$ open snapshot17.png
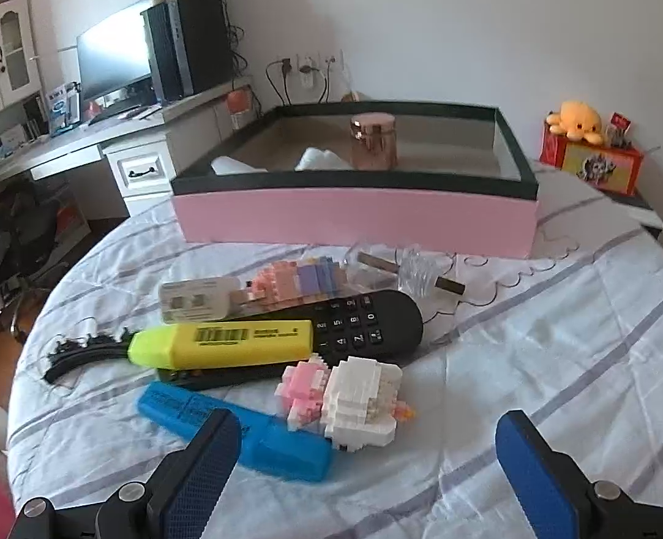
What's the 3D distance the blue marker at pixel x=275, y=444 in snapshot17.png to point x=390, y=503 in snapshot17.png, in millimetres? Approx. 52 mm
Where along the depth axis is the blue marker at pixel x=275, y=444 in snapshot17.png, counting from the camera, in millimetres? Approx. 139 mm
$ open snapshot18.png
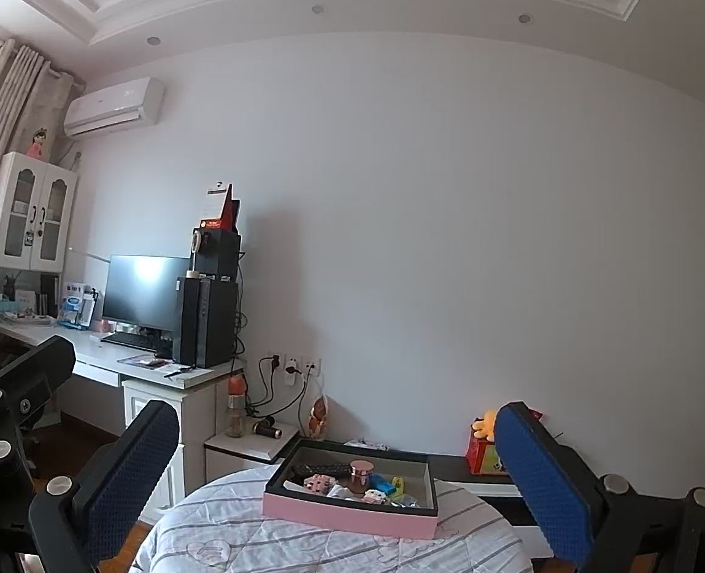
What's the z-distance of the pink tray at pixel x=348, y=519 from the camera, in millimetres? Approx. 505 mm
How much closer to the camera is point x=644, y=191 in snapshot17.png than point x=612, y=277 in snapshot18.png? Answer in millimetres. 445 mm
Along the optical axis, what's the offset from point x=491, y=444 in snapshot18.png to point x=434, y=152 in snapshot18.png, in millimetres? Approx. 336 mm
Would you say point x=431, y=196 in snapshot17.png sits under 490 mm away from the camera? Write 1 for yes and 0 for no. 1
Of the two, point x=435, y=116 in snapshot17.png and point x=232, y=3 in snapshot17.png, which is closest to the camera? Point x=435, y=116 in snapshot17.png
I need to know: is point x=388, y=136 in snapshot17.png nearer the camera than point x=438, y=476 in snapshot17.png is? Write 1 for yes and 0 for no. 0
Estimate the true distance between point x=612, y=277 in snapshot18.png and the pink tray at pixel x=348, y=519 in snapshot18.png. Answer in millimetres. Approx. 1679 mm
